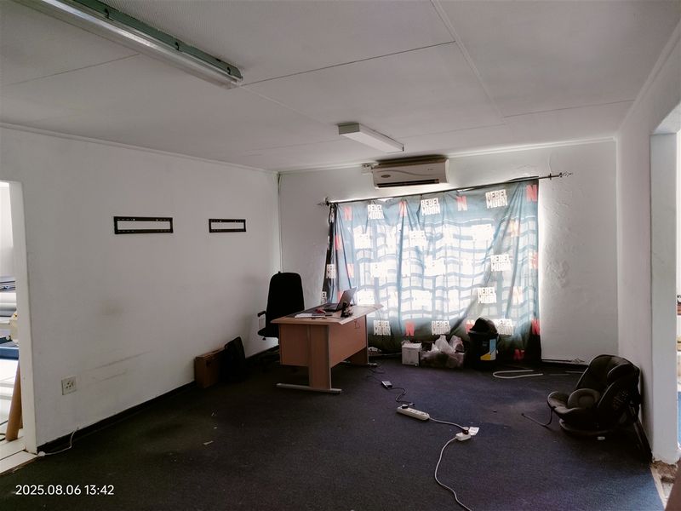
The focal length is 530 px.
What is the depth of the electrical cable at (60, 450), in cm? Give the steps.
Edge pixels: (37, 455), (78, 430)
Real span ≈ 38.3 cm
Span in pixels = √((78 - 37)² + (455 - 430)²) = 48 px
Depth = focal length × real span / span in pixels = 530 × 38.3 / 48 = 422.9 cm
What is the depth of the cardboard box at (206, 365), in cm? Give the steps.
Edge pixels: (208, 351), (208, 386)
Real span ≈ 37.7 cm
Span in pixels = 386 - 351 = 35 px
Depth = focal length × real span / span in pixels = 530 × 37.7 / 35 = 570.9 cm
